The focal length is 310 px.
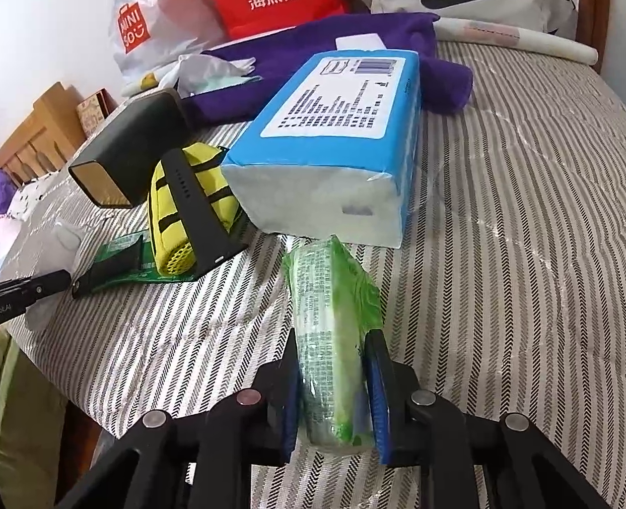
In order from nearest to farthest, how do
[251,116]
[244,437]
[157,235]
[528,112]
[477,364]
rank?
[244,437], [477,364], [157,235], [528,112], [251,116]

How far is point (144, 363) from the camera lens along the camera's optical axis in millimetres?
162

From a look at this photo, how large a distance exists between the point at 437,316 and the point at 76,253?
0.32m

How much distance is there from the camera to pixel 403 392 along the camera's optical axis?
0.08 meters

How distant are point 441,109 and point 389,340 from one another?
0.651ft

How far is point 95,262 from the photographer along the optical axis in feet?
0.72

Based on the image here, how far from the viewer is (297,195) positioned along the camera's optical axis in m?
0.15

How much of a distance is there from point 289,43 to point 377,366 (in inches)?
18.02

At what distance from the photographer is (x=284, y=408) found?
7.5 centimetres

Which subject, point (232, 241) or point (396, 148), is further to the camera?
point (232, 241)

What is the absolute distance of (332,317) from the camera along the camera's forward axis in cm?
9.9

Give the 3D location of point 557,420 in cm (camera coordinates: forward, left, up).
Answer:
(9.3, -11.1, -7.6)

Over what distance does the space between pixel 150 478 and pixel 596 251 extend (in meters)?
0.23

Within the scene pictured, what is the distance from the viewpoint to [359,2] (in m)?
0.41

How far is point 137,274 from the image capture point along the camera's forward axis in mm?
201

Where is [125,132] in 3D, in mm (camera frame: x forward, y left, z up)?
(231, 174, 111)

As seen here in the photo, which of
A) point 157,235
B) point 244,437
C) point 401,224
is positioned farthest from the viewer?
point 157,235

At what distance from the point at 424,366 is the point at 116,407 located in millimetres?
183

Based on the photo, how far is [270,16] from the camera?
0.43 m

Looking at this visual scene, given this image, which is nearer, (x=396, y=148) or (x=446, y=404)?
(x=446, y=404)

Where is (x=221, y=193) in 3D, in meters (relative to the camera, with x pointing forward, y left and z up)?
(0.188, 0.058, 0.038)

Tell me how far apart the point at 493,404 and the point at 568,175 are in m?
0.18

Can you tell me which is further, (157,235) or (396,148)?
(157,235)
